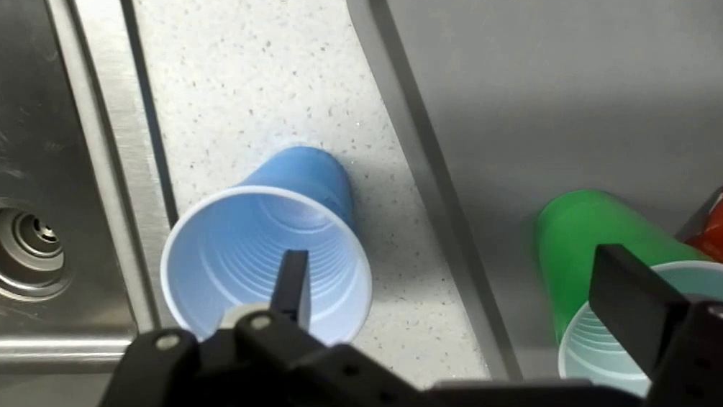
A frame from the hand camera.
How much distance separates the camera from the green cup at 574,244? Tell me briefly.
In camera coordinates, the green cup at 574,244 has a depth of 27.3 centimeters.
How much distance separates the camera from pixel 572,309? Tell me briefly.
In camera coordinates, pixel 572,309 has a depth of 23.3 centimeters.
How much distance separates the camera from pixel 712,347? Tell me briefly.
In camera coordinates, pixel 712,347 has a depth of 9.6 centimeters.
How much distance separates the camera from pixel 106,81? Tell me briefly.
In camera coordinates, pixel 106,81 has a depth of 31.0 centimeters.
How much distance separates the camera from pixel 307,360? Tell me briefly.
In camera coordinates, pixel 307,360 has a depth of 9.4 centimeters.
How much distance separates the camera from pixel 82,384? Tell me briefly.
In camera coordinates, pixel 82,384 has a depth of 51.5 centimeters.
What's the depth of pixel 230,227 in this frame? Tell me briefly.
Pixel 230,227 is at a depth of 27.8 centimeters.
